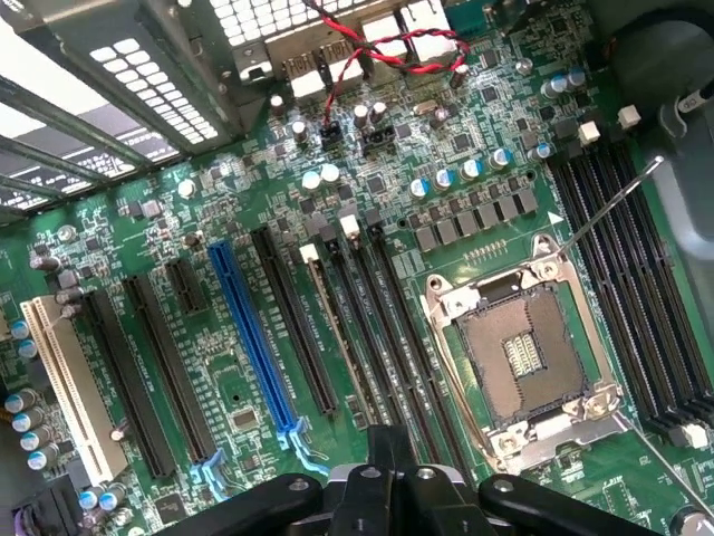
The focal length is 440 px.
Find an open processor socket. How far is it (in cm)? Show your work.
Pixel: (524, 352)
Opposite edges: (493, 276), (558, 447)
Size in pixels = √((558 - 493)² + (447 - 276)²) = 183 px
Real size ≈ 8.6 cm
Depth = focal length × real size / size in pixels = 440 × 8.6 / 183 = 20.7 cm
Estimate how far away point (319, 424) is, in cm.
21.0
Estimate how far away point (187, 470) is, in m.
0.21
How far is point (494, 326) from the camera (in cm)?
21.2
